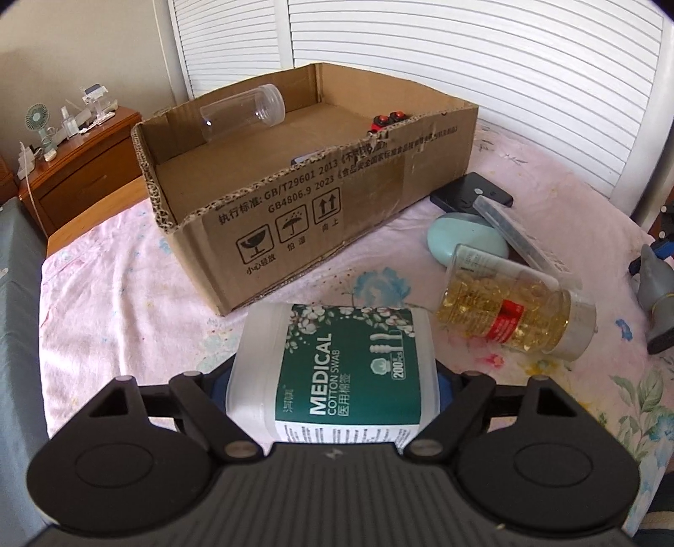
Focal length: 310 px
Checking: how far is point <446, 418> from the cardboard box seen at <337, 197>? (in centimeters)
In the real scene, point <446, 418> and the cardboard box seen at <337, 197> are separated by 14.2 cm, point to point.
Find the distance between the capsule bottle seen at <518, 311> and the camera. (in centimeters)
The capsule bottle seen at <518, 311> lies at roughly 13.7 cm from the camera.
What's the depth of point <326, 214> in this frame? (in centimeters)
From the viewpoint of this photo, point <326, 214> is 18.4 cm away.
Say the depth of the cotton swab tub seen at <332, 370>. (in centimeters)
The camera sees the cotton swab tub seen at <332, 370> at a depth of 11.3 cm.
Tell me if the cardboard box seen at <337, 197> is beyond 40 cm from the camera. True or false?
false
